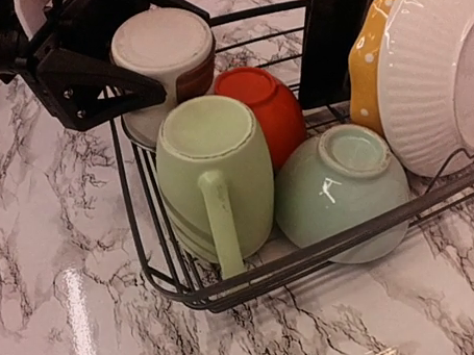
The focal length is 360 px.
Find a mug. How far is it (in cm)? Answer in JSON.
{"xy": [214, 159], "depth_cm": 19.2}
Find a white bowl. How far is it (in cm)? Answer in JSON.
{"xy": [450, 69], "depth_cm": 21.5}
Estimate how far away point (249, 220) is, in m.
0.23
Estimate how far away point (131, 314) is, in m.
0.28
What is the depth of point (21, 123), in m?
0.42
